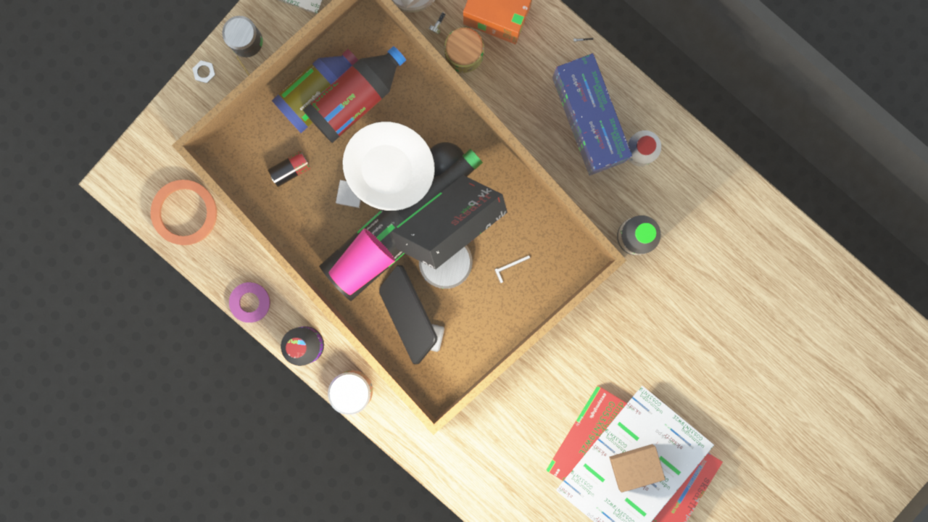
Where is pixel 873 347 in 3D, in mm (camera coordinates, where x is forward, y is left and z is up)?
(3980, -656, -139)

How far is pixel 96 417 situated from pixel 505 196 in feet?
3.57

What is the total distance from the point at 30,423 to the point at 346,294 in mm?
1023

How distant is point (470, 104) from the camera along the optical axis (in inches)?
154.03

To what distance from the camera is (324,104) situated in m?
3.86

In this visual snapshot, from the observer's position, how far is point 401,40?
3984mm

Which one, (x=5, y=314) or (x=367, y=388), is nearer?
(x=367, y=388)

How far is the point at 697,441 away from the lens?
393.3cm

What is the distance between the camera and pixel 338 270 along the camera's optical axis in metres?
3.83

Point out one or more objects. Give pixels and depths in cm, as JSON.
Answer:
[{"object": "box", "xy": [591, 114], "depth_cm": 379.1}, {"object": "cube", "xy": [347, 196], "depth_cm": 394.3}]

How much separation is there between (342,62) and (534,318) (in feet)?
1.68

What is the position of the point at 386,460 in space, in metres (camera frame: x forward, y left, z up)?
(4.655, 0.146, -0.373)

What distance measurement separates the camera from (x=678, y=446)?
3933 millimetres

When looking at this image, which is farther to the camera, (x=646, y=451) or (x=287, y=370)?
(x=287, y=370)

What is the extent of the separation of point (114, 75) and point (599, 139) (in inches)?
48.81

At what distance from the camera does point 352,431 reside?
4655 millimetres

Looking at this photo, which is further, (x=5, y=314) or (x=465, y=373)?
(x=5, y=314)

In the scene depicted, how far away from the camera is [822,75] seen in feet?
12.48
